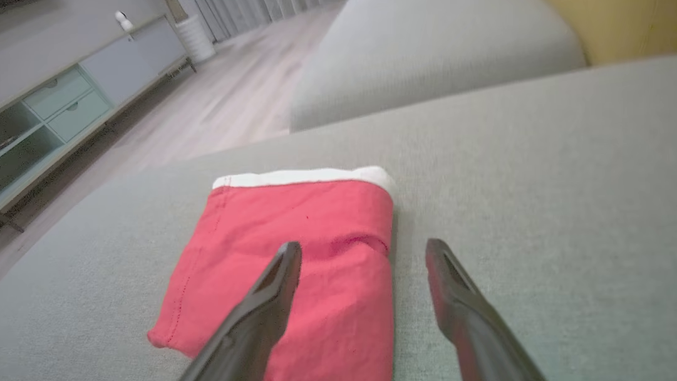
| the garment near (337, 296) to point (567, 79) dist | 34.2cm |
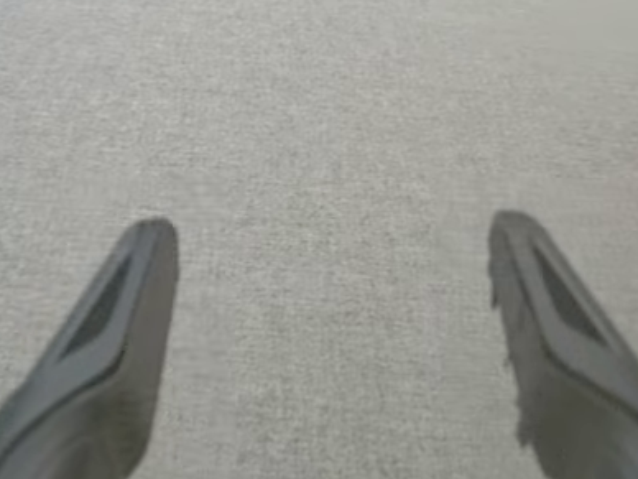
| point (165, 162) to point (400, 23) dist | 15.1cm |
